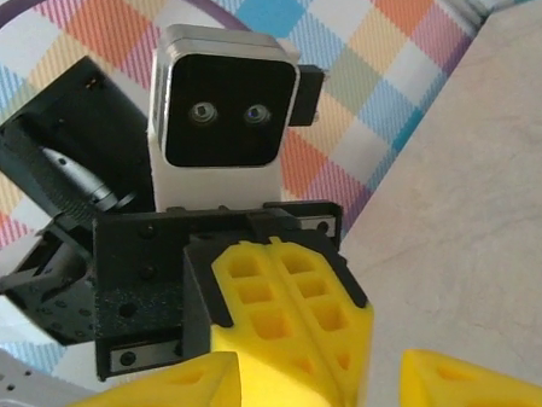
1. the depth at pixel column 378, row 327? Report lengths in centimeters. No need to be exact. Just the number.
55
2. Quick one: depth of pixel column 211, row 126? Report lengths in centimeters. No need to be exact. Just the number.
16
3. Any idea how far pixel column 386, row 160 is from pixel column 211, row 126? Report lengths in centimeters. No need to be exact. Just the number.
73
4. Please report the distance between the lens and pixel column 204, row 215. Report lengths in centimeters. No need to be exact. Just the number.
17
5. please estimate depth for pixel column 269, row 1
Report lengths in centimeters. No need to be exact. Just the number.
76
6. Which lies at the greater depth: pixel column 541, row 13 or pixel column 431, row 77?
pixel column 431, row 77
